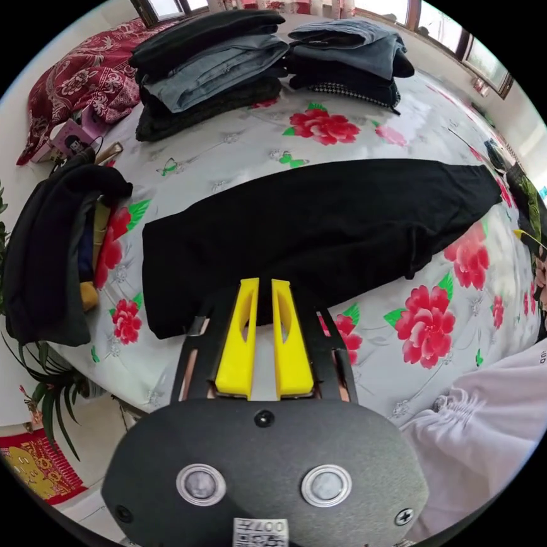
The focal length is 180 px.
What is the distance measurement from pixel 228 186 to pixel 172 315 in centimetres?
24.3

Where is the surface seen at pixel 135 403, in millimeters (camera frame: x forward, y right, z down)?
(228, -277, 260)

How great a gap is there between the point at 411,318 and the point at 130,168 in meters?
0.734

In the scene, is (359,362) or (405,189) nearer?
(359,362)

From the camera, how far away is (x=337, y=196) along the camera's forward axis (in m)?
0.287

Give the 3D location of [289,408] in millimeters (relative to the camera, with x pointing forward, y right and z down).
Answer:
(48, 6, 44)

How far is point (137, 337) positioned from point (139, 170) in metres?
0.414

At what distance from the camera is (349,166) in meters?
0.301

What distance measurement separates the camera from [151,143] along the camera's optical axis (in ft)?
1.177

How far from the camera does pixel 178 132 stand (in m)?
0.354

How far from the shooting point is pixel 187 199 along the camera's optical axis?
302 mm

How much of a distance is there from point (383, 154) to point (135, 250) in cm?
56.6

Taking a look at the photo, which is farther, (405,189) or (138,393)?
(405,189)

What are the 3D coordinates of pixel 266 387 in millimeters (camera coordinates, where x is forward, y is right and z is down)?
(229, -10, 168)

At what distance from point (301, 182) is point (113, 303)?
1.452 feet

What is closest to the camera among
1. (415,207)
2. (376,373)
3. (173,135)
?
(376,373)

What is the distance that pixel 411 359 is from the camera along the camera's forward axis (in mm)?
219

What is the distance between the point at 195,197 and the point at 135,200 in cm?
17.3

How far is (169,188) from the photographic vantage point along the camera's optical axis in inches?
12.29

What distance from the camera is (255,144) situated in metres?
0.320

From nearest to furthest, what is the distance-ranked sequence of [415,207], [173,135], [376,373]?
[376,373] → [415,207] → [173,135]

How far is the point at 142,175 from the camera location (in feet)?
1.089

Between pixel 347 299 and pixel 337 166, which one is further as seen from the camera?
pixel 337 166
